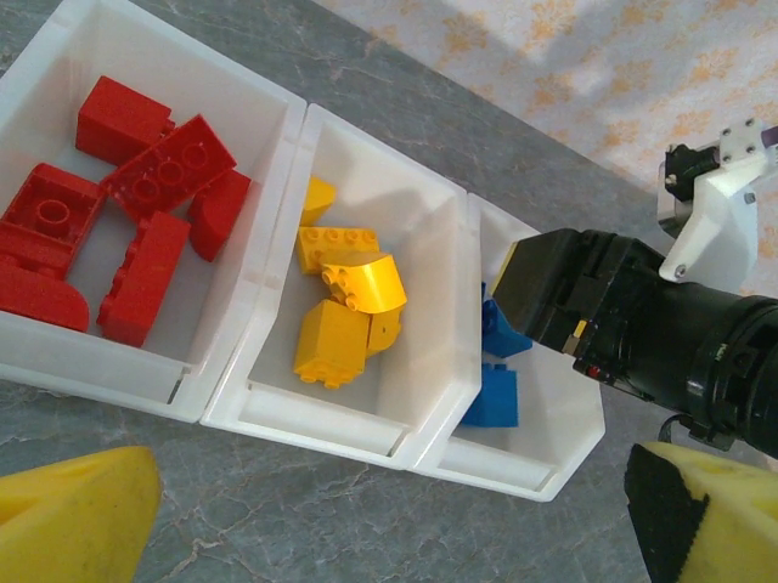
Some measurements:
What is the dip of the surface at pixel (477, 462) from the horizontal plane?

44°

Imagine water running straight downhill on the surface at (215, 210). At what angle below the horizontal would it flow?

5°

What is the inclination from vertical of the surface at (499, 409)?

86°

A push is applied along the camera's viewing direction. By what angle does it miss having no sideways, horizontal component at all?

42°

